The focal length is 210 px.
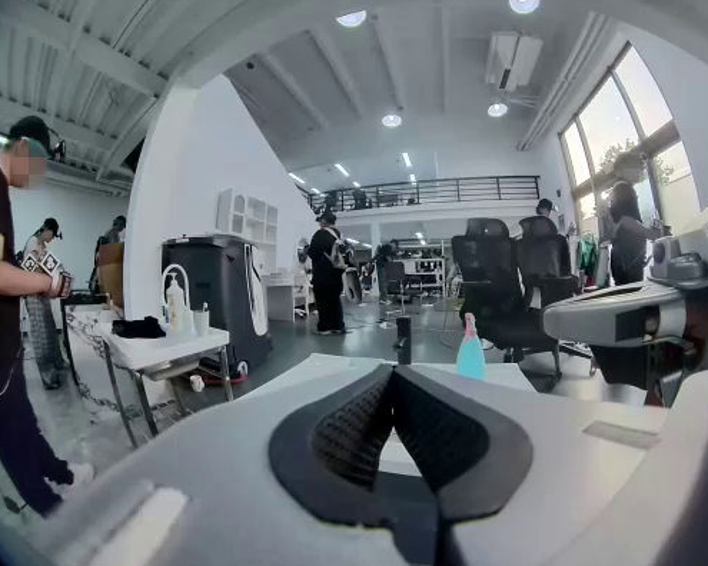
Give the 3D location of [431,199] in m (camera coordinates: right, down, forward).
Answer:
(2.275, -2.506, 5.882)

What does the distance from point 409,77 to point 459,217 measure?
13.384ft

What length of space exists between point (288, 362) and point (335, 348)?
54.8 centimetres

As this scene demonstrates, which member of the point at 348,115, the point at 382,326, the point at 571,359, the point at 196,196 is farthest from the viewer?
the point at 348,115

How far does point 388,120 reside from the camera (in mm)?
4594

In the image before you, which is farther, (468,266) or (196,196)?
(196,196)

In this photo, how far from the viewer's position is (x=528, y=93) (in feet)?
10.250

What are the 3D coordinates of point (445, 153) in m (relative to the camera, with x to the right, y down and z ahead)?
(2.644, -3.859, 5.374)

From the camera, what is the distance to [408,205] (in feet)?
18.827

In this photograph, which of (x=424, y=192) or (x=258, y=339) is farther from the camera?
(x=424, y=192)

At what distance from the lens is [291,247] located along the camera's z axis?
13.258 feet

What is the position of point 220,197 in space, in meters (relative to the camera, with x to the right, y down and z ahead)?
(-1.826, -1.093, 2.626)

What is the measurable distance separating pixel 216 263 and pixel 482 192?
6.524 meters

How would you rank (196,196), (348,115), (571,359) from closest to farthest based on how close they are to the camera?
1. (571,359)
2. (196,196)
3. (348,115)

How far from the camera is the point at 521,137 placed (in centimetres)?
436.7

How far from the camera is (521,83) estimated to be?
2798 millimetres

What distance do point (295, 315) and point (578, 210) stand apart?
6745 mm

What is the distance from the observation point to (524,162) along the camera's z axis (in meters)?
4.598

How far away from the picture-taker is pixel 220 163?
250.9 cm

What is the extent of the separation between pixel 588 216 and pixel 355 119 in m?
7.112

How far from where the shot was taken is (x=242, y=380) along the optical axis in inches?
58.15

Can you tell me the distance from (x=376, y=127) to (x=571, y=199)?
5.906 m

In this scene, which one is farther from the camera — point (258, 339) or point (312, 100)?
point (312, 100)
